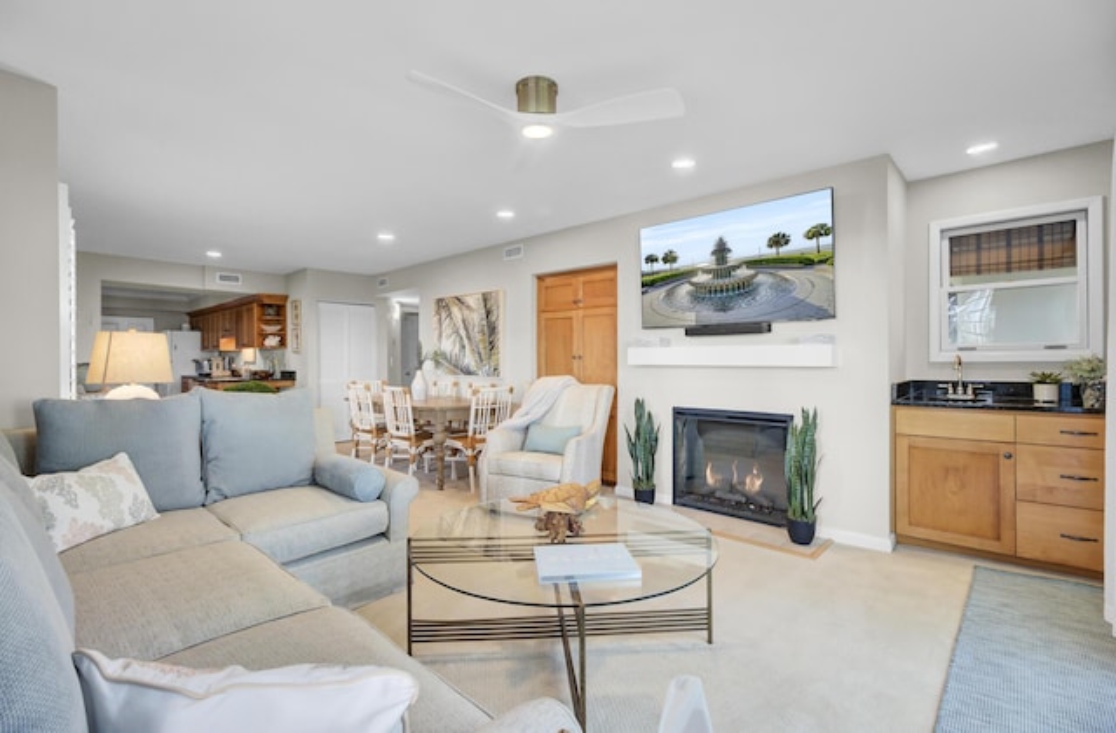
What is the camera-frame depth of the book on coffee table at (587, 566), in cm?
184.1
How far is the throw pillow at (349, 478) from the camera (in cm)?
255.9
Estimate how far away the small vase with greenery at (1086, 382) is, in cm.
278.7
